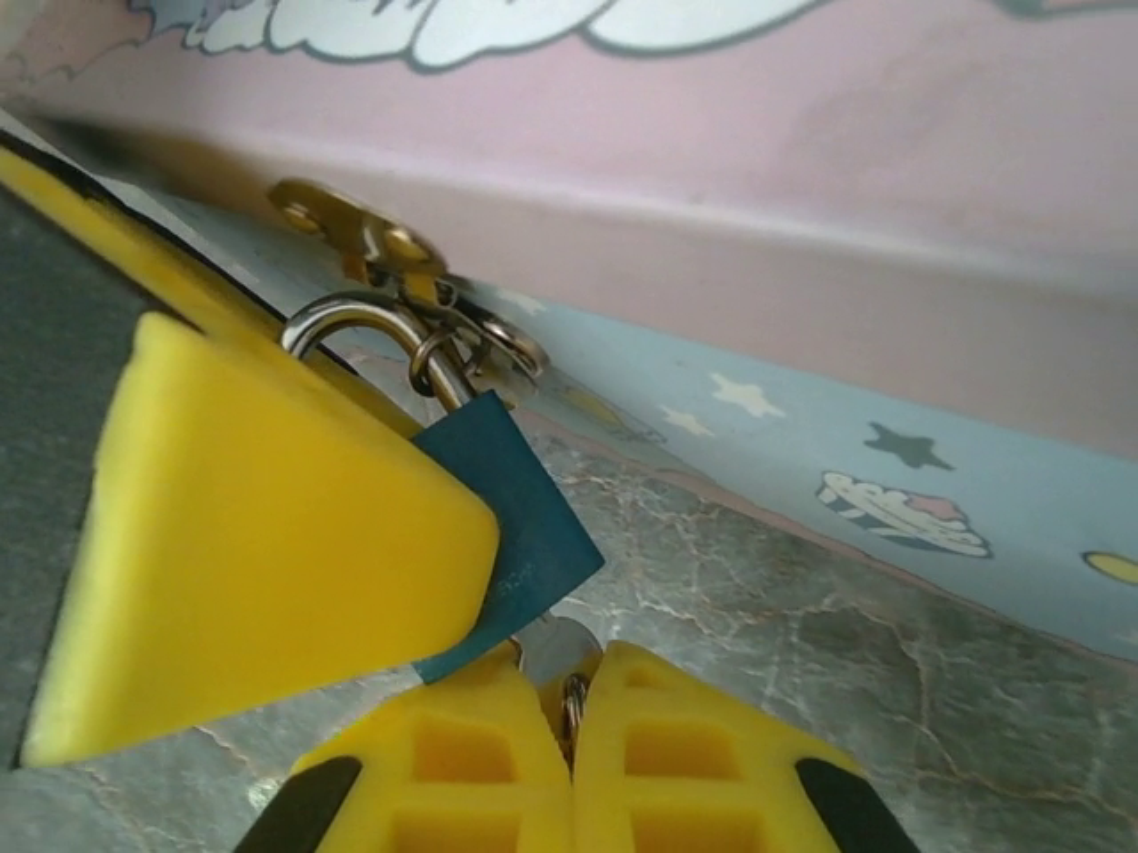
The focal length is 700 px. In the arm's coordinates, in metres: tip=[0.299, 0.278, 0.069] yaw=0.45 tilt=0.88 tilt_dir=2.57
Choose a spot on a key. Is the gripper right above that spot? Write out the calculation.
Key: at (560, 654)
Going straight down, the gripper lands at: (579, 682)
Offset right in the image ≈ 0.003 m
Offset up in the image ≈ 0.004 m
Image right, in the arm's axes = (cos(yaw), sin(yaw)) = (cos(0.45), sin(0.45)) = (0.900, 0.435)
Image up, in the arm's axes = (-sin(yaw), cos(yaw)) = (-0.435, 0.900)
Move = offset right × image right + offset up × image up = 0.003 × (0.900, 0.435) + 0.004 × (-0.435, 0.900) = (0.001, 0.005) m
New position = tip + move = (0.299, 0.278) + (0.001, 0.005) = (0.300, 0.283) m
Distance to move = √(0.001² + 0.005²) = 0.005 m
Lined up (within 0.02 m)? 0.005 < 0.02, so yes
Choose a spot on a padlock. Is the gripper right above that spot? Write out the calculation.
Padlock: at (523, 518)
Going straight down, the gripper lands at: (579, 682)
Offset right in the image ≈ 0.008 m, ignoring height (the point only appears left of the landing spot because of the viewpoint)
Offset up in the image ≈ 0.019 m
Image right, in the arm's axes = (cos(yaw), sin(yaw)) = (cos(0.45), sin(0.45)) = (0.900, 0.435)
Image up, in the arm's axes = (-sin(yaw), cos(yaw)) = (-0.435, 0.900)
Move = offset right × image right + offset up × image up = 0.008 × (0.900, 0.435) + 0.019 × (-0.435, 0.900) = (-0.001, 0.021) m
New position = tip + move = (0.299, 0.278) + (-0.001, 0.021) = (0.298, 0.299) m
Distance to move = √((-0.001)² + 0.021²) = 0.021 m
Lined up (within 0.02 m)? 0.021 ≥ 0.02, so no
